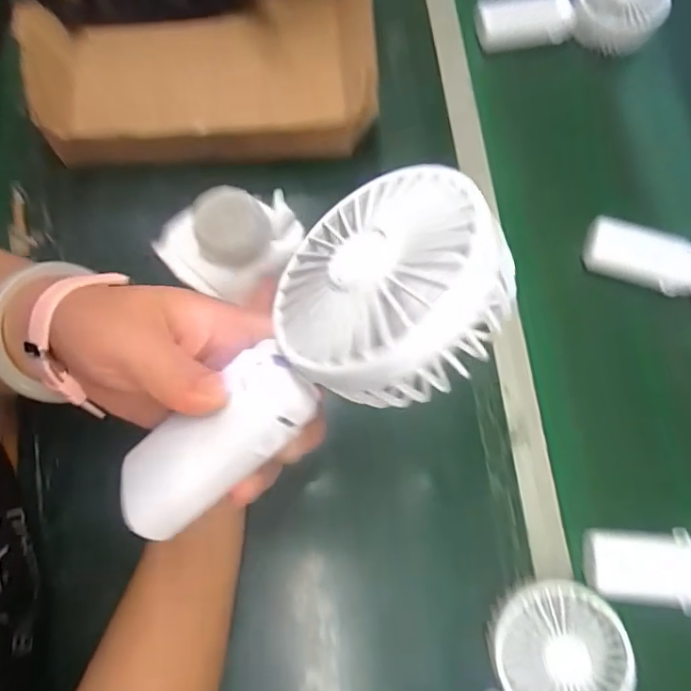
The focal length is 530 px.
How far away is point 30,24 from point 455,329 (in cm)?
49.9

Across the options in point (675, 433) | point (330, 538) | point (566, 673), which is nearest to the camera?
point (566, 673)

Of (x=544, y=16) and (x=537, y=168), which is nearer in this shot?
(x=544, y=16)

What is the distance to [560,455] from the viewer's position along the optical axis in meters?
0.513

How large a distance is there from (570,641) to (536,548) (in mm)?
76

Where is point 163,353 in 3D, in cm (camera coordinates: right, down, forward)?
(-7.4, 0.3, 21.0)

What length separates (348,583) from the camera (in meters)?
0.427

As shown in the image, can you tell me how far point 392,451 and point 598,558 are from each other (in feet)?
0.565

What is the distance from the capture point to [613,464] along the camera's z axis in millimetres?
499

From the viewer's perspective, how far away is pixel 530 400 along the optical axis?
0.447 m

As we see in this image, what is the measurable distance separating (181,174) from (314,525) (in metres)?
0.338

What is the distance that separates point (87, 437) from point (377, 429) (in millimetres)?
235

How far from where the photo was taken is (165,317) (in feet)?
0.707

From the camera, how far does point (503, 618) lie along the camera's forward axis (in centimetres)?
35.8

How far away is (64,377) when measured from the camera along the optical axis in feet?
0.819

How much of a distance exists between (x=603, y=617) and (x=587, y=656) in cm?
2.7

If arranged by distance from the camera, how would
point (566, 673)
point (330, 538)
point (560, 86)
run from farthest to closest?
point (560, 86)
point (330, 538)
point (566, 673)

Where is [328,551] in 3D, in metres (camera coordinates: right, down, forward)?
(-0.015, 0.172, 0.438)

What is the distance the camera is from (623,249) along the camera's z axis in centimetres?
47.7

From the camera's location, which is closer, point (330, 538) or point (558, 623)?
point (558, 623)

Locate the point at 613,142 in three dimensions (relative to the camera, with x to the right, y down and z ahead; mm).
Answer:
(375, -285, 768)

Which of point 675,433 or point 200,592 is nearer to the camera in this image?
point 200,592

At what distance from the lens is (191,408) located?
20.3 cm
